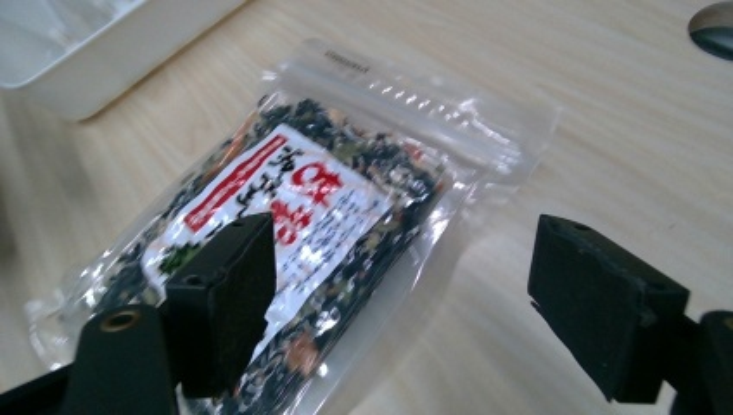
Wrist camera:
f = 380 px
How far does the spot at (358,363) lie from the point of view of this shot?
18.0 cm
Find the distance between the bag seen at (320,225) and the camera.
19.9 cm
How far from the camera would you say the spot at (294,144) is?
22.5 cm
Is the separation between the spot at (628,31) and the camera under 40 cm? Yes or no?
Yes
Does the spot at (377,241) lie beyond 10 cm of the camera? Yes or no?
Yes
